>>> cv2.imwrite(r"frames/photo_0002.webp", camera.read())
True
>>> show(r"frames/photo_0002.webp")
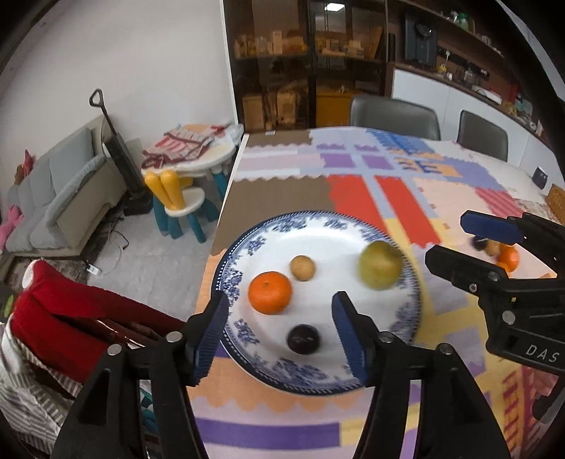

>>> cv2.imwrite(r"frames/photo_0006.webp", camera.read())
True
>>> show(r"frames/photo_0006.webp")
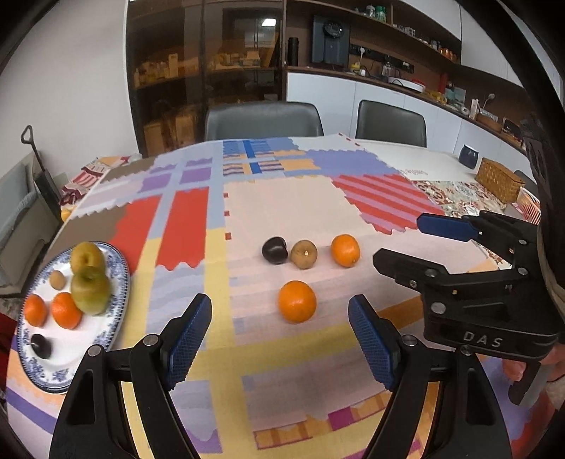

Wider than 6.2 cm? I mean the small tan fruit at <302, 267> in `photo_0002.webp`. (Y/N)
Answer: N
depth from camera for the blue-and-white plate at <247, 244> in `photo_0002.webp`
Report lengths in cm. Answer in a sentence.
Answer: The camera sees the blue-and-white plate at <247, 244> in `photo_0002.webp` at a depth of 25.2 cm.
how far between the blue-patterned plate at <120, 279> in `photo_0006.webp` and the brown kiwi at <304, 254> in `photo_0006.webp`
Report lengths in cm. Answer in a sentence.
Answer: From the blue-patterned plate at <120, 279> in `photo_0006.webp` to the brown kiwi at <304, 254> in `photo_0006.webp` it is 19.8 cm.
